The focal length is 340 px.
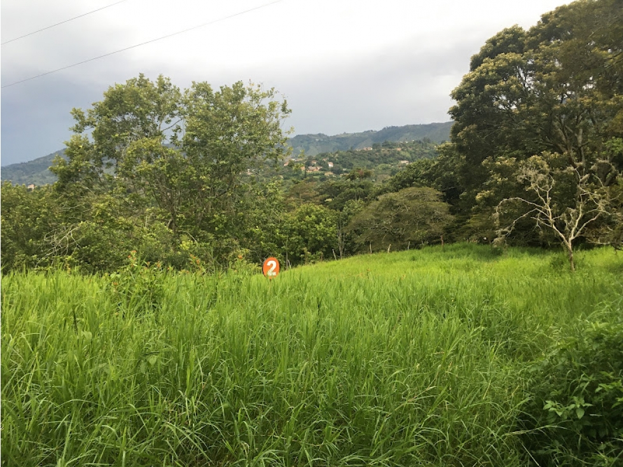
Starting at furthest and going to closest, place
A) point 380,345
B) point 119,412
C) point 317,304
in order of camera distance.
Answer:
point 317,304 → point 380,345 → point 119,412

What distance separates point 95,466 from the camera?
4.21 feet

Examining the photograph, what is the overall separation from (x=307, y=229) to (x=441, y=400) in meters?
21.7

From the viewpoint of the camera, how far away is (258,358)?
195 centimetres

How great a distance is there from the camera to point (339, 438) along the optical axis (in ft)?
5.73

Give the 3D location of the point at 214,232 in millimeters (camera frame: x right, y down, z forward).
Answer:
(-3720, -36, 12945)

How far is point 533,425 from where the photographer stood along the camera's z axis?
2119mm

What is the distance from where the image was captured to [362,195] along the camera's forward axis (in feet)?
102

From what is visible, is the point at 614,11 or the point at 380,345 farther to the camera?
the point at 614,11

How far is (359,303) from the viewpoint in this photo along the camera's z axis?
374cm

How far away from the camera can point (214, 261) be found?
13.6 feet

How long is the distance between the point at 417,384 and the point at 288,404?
87cm

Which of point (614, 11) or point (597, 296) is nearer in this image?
point (597, 296)

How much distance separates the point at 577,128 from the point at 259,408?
15.3 metres

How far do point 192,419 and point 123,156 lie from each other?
41.2 feet

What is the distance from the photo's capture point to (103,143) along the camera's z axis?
12523 millimetres

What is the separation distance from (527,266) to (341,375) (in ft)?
21.9

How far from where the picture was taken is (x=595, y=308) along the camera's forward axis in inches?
140

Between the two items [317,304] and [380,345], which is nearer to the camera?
[380,345]

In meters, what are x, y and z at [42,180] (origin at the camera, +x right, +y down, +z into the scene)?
(-16.14, -3.19, 20.36)

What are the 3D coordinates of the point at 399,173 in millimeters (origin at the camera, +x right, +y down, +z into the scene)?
(6338, -4340, 24453)

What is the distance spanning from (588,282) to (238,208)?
10635 millimetres

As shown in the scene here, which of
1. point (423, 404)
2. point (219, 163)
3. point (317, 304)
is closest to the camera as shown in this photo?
point (423, 404)
